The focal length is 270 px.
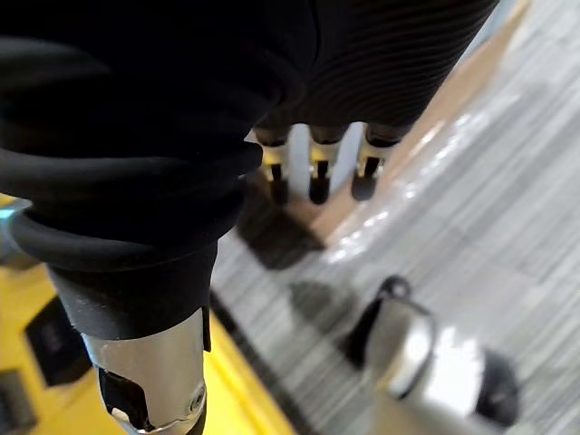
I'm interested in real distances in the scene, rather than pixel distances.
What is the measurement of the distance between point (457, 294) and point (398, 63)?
57.4 centimetres

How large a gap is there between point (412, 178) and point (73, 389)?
0.73m

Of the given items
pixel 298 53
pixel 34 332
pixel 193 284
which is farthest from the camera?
pixel 34 332

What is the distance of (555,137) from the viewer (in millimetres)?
533

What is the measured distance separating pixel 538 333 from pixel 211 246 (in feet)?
2.16

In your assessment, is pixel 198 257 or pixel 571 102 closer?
pixel 198 257

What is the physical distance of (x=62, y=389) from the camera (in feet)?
1.41

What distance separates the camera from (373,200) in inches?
23.41

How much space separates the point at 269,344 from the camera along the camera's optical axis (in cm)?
58.8

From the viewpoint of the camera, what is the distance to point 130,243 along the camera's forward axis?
0.195 feet

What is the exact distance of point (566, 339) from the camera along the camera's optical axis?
0.48 meters

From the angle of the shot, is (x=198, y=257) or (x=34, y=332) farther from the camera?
(x=34, y=332)

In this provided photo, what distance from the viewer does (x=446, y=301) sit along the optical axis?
52.7cm

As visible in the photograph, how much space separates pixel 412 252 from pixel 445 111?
300 mm

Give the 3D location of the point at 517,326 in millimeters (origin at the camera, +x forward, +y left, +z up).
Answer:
(496, -429, -181)

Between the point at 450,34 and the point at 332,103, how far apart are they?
0.04m

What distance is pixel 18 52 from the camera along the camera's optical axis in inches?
1.48

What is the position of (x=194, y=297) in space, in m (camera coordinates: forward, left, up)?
(0.087, 0.029, -0.022)

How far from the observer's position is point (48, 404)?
0.43 meters

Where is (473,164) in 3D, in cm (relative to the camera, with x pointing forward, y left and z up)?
(56.0, -39.1, 13.1)

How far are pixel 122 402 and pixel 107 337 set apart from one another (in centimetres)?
2.7

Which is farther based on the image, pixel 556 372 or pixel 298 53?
pixel 556 372

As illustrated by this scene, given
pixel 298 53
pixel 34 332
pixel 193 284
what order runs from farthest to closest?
pixel 34 332 → pixel 193 284 → pixel 298 53
